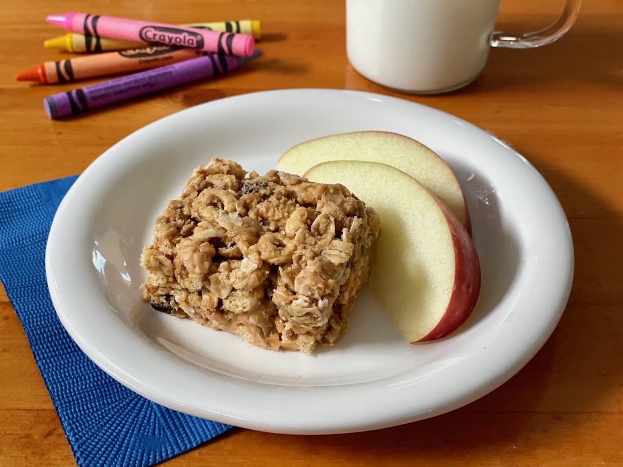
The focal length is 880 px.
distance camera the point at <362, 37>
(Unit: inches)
13.5
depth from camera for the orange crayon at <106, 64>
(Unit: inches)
14.6
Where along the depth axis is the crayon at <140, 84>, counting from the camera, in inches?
14.2
